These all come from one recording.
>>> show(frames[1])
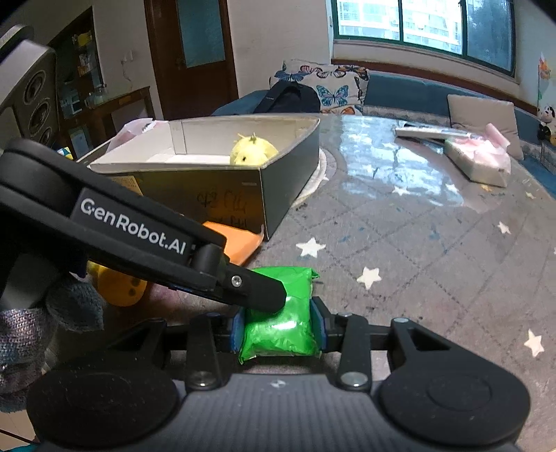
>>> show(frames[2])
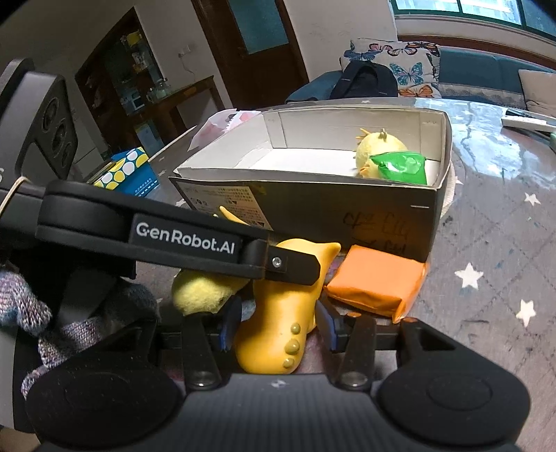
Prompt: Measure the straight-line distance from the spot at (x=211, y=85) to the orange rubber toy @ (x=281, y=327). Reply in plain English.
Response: Straight-line distance, the spot at (x=211, y=85) to the orange rubber toy @ (x=281, y=327): 107.4 in.

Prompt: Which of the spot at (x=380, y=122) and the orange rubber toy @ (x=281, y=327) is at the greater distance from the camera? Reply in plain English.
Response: Measured from the camera, the farther of the spot at (x=380, y=122) and the orange rubber toy @ (x=281, y=327) is the spot at (x=380, y=122).

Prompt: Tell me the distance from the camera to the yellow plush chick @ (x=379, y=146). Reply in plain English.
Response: The distance from the camera to the yellow plush chick @ (x=379, y=146) is 9.2 in.

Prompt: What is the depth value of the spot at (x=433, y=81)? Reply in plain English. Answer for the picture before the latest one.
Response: The spot at (x=433, y=81) lies at roughly 56.3 in from the camera.

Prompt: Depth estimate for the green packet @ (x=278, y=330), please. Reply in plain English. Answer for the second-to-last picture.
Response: From the lens, the green packet @ (x=278, y=330) is about 4.9 in away.

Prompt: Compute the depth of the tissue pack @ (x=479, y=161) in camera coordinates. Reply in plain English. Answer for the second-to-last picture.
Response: The distance between the lens and the tissue pack @ (x=479, y=161) is 11.3 in.

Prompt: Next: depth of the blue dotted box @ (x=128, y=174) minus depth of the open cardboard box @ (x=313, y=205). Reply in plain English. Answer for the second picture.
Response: Along the optical axis, the blue dotted box @ (x=128, y=174) is offset behind the open cardboard box @ (x=313, y=205) by 8.7 in.

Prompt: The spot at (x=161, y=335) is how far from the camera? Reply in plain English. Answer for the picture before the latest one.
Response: The spot at (x=161, y=335) is at a depth of 3.1 in.

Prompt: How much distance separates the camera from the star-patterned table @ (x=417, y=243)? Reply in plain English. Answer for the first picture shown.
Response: The camera sees the star-patterned table @ (x=417, y=243) at a depth of 8.7 in.

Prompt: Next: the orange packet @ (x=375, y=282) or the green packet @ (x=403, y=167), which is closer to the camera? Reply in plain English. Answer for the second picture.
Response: When the orange packet @ (x=375, y=282) and the green packet @ (x=403, y=167) are compared by distance to the camera, the closer is the orange packet.

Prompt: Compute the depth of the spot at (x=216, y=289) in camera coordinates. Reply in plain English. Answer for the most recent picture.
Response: The z-distance from the camera to the spot at (x=216, y=289) is 4.4 in.

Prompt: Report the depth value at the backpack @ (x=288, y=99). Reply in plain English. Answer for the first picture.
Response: The backpack @ (x=288, y=99) is at a depth of 53.2 in.

